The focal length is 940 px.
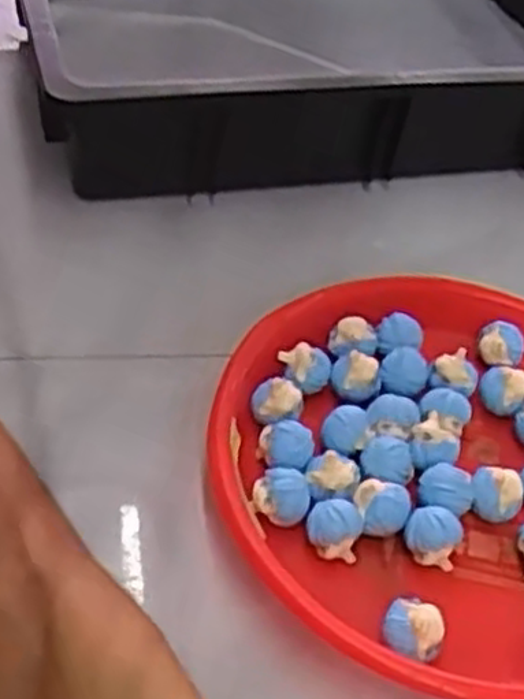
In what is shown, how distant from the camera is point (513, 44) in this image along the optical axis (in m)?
0.82

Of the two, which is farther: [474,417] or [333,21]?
[333,21]

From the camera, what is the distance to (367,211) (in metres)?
0.66

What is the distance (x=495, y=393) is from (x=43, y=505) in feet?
0.85

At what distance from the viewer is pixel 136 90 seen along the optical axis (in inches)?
22.07

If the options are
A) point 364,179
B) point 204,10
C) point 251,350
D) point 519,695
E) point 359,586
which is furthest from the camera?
point 204,10

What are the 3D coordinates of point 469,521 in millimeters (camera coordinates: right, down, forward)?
(106, 87, 479)

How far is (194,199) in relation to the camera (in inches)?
24.50

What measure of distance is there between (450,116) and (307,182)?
0.11 m

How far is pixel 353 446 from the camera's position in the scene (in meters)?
0.49

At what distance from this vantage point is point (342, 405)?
500mm

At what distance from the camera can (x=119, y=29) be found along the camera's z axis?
71.4 cm

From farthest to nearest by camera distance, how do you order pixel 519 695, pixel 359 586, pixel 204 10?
pixel 204 10, pixel 359 586, pixel 519 695

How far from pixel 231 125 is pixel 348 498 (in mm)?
260

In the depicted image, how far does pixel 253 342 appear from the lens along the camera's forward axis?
50.9 centimetres

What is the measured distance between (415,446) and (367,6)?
52.0 centimetres

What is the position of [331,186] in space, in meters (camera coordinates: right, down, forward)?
(0.049, -0.113, 0.650)

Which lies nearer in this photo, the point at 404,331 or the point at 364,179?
the point at 404,331

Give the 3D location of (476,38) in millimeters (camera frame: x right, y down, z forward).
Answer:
(197, -285, 850)

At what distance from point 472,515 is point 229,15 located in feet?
1.66

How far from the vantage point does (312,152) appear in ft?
2.02

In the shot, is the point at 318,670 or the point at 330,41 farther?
the point at 330,41

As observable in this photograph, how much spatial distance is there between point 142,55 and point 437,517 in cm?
43.1
